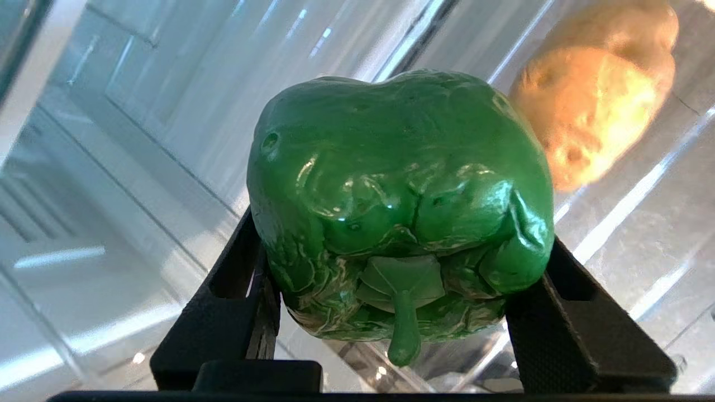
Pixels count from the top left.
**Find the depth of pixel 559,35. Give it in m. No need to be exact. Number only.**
0.16

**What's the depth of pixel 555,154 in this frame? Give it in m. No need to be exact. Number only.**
0.16

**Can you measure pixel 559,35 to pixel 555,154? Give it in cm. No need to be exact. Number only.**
5

